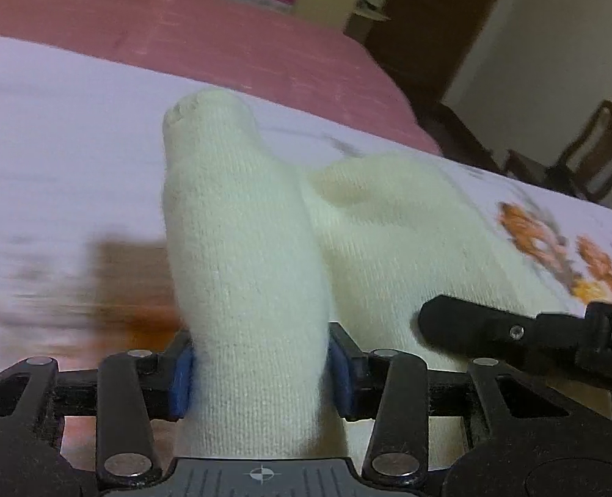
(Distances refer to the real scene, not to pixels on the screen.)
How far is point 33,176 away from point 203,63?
96.4 centimetres

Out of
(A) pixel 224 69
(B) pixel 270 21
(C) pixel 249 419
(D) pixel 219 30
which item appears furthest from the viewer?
(B) pixel 270 21

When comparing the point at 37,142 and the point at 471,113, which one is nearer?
the point at 37,142

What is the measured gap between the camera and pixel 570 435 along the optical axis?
0.067 m

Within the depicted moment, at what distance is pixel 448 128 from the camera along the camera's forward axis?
3.273 meters

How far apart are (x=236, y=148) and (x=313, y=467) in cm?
12.2

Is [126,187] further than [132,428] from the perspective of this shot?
Yes

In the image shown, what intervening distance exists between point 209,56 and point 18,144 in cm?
100.1

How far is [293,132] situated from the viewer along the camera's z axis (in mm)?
453

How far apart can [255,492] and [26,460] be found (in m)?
0.037

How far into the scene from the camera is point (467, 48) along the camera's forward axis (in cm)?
311.6

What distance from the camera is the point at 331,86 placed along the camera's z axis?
1359 mm

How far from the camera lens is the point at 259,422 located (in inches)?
4.46

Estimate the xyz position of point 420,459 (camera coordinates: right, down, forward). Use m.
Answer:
(0.019, 0.034, 0.068)

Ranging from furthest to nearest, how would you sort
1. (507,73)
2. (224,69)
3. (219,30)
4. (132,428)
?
(507,73) → (219,30) → (224,69) → (132,428)

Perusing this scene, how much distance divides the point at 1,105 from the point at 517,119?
3183 mm

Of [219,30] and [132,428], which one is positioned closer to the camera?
[132,428]

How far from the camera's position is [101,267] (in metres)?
0.248

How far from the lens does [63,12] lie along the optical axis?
45.57 inches

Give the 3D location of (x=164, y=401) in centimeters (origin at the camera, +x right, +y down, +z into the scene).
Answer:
(-3.2, 3.5, 9.7)

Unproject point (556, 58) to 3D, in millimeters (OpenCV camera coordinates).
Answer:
(1692, -1229, 2515)

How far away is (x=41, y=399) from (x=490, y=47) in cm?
369.0

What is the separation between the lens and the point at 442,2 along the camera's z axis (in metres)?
2.794
